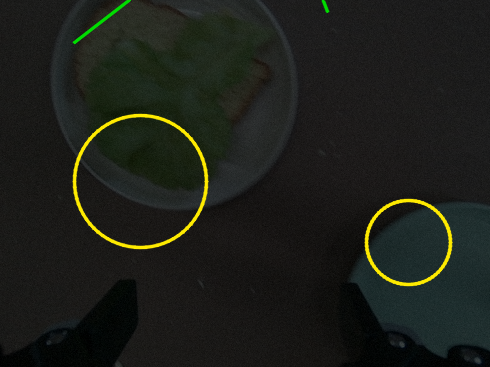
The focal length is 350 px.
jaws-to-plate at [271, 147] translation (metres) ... 0.02 right, then 0.06 up, then 0.14 forward
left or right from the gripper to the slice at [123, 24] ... left
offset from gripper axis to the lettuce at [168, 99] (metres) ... 0.06 left, then 0.10 up
